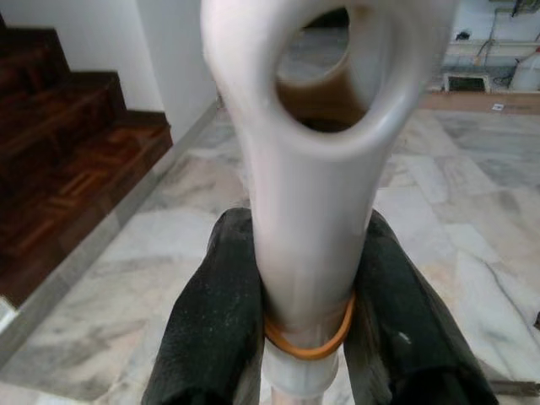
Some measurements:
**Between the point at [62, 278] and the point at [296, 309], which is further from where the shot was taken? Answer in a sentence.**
The point at [62, 278] is further away.

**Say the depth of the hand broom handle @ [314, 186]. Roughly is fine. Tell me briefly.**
Maybe 3 inches.

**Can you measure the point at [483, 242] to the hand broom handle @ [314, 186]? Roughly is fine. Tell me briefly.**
Somewhere around 48 inches.

